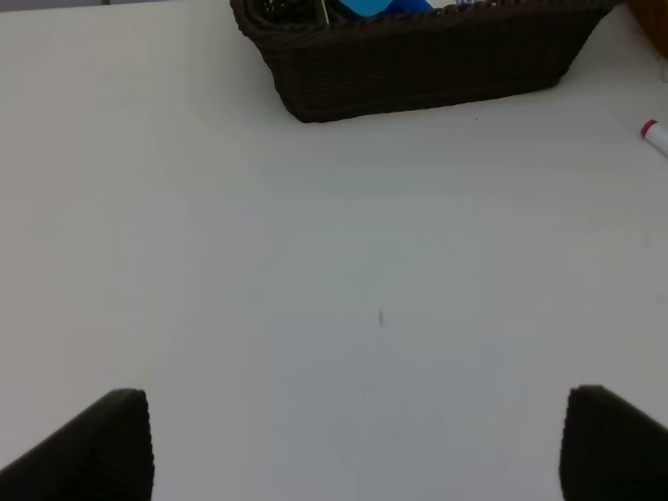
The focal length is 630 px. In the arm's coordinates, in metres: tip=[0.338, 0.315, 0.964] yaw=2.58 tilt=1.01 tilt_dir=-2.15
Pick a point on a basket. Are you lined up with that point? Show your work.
Basket: at (416, 69)
Spot straight below the gripper: below the picture
Error right in the picture ≈ 0.067 m
Error up in the picture ≈ 0.354 m
Picture right, in the arm's axes = (cos(yaw), sin(yaw)) = (cos(2.58), sin(2.58)) = (-0.846, 0.533)
Picture up, in the arm's axes = (-sin(yaw), cos(yaw)) = (-0.533, -0.846)
Move = error right * picture right + error up * picture up = 0.067 * (-0.846, 0.533) + 0.354 * (-0.533, -0.846) = (-0.245, -0.264) m
New position = tip + move = (0.338, 0.315) + (-0.245, -0.264) = (0.093, 0.051) m
Length of the move = sqrt((-0.245)^2 + (-0.264)^2) = 0.360 m
Lined up (within 0.02 m)? 0.360 >= 0.02, so no
